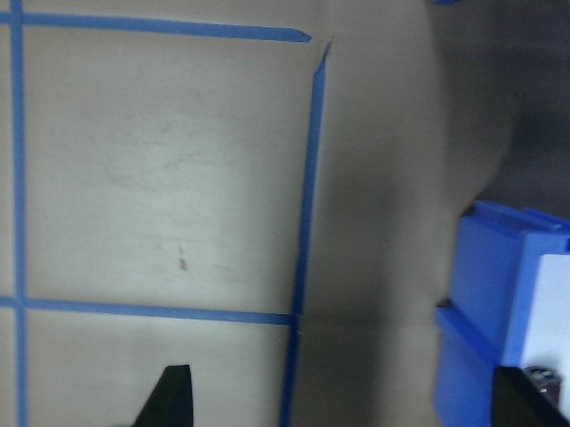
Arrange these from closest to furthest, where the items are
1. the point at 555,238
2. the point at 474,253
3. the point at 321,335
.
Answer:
1. the point at 555,238
2. the point at 474,253
3. the point at 321,335

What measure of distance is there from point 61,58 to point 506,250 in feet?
1.191

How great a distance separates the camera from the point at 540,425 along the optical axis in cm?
10.8

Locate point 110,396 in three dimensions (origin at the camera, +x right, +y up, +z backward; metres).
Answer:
(-0.159, -0.167, -0.444)

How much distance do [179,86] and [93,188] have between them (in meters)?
0.112

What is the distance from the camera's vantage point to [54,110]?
1.315ft

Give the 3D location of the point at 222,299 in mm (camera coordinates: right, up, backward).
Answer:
(-55, -76, -427)

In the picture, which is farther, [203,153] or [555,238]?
[203,153]

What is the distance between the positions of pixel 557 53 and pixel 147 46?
328 millimetres

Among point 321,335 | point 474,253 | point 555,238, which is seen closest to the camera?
point 555,238

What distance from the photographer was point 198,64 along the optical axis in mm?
394

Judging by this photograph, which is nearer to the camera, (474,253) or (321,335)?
(474,253)

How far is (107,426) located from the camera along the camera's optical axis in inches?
17.70

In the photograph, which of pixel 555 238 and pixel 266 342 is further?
pixel 266 342

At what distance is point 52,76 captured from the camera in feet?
1.300

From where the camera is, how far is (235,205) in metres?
0.413

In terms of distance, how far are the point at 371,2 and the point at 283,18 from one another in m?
0.070

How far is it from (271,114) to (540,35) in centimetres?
22.3

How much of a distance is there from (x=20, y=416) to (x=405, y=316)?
0.362 metres

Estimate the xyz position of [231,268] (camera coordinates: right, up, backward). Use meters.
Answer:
(-0.046, -0.048, -0.422)

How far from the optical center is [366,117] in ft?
1.310

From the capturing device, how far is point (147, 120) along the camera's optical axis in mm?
401

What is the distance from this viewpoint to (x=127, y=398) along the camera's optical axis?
1.456 feet
